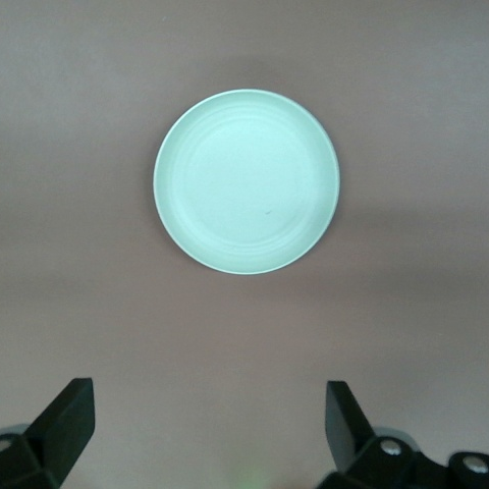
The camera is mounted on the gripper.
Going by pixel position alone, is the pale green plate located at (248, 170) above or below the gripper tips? Above
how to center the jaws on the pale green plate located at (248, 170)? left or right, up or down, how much Right by 2.4 centimetres and up by 11.5 centimetres
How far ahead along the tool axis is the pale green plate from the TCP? Roughly 34.6 centimetres
